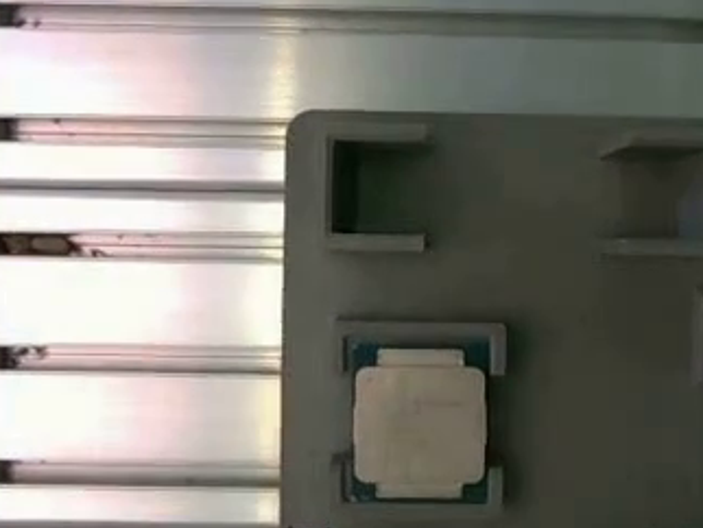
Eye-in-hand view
Query: Along the viewing direction, how far away is the cpu at x=418, y=426? No need to be exact. Don't use digits.
Result: twenty-eight centimetres
Query: Compute the depth of the spot at pixel x=415, y=295 in camera coordinates. No need to be exact. Don't use digits.
Result: twenty-nine centimetres
Query: how far is it the spot at pixel x=453, y=249 to the cpu at x=418, y=426
No need to be exact. Don't use digits.
Result: six centimetres
